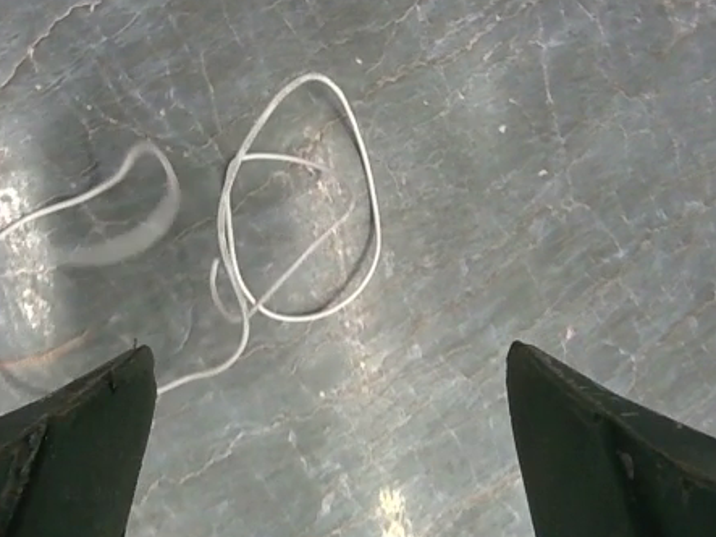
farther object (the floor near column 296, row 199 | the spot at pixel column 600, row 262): The spot at pixel column 600, row 262
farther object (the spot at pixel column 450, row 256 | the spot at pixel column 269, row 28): The spot at pixel column 450, row 256
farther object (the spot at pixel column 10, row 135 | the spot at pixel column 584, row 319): The spot at pixel column 584, row 319
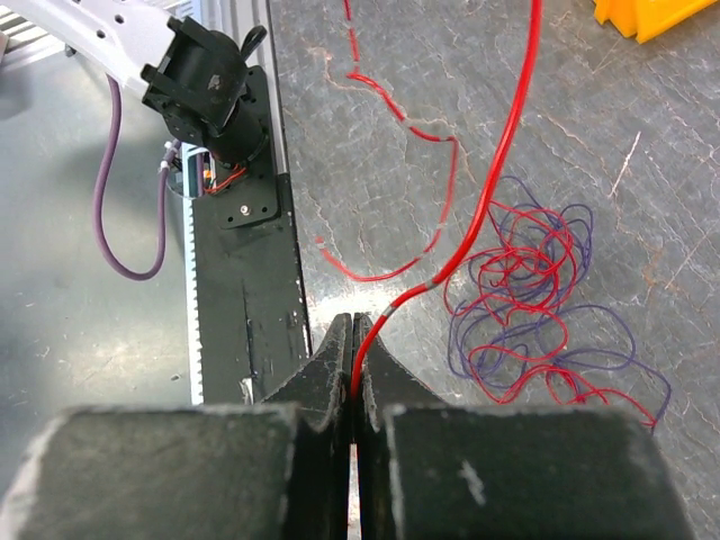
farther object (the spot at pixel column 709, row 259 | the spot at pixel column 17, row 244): The spot at pixel column 17, row 244
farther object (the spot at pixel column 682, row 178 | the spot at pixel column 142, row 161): The spot at pixel column 142, row 161
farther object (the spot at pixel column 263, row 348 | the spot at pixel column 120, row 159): The spot at pixel column 120, row 159
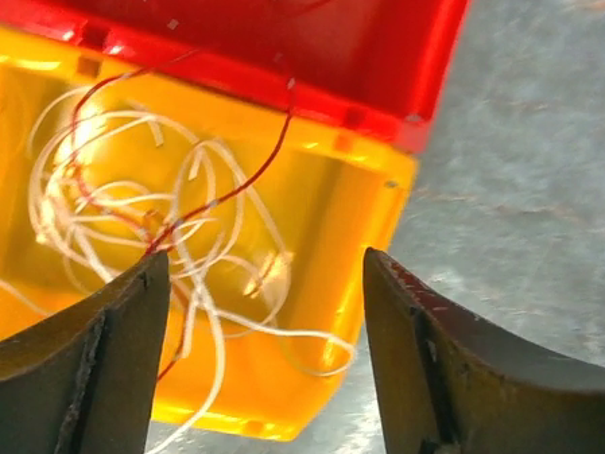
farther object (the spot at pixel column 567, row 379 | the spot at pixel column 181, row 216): The spot at pixel column 181, row 216
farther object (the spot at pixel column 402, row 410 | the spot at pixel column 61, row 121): The spot at pixel column 61, row 121
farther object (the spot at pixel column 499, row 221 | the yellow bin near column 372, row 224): The spot at pixel column 499, row 221
